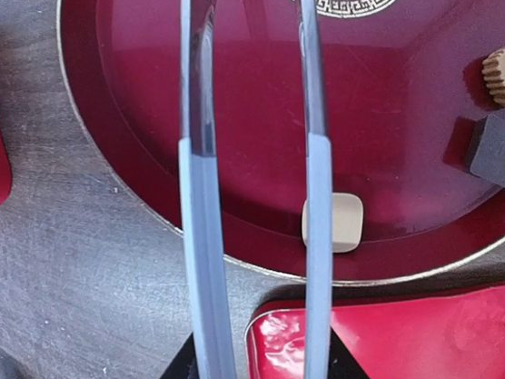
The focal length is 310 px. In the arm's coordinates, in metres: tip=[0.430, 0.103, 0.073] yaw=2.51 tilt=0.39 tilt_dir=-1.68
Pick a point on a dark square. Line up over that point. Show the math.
Dark square: at (500, 144)
Going straight down, the gripper lands at: (286, 268)
Gap right in the picture ≈ 0.097 m
Gap up in the picture ≈ 0.061 m
Picture right, in the arm's axes = (cos(yaw), sin(yaw)) = (cos(2.51), sin(2.51)) = (-0.807, 0.590)
Picture up, in the arm's axes = (-sin(yaw), cos(yaw)) = (-0.590, -0.807)
Move = gap right × picture right + gap up × picture up = 0.097 × (-0.807, 0.590) + 0.061 × (-0.590, -0.807) = (-0.114, 0.008) m
Target = tip + move = (0.430, 0.103) + (-0.114, 0.008) = (0.316, 0.111) m
Length of the move = √((-0.114)² + 0.008²) = 0.114 m
Lined up before the move (within 0.02 m)? 0.114 ≥ 0.02, so no
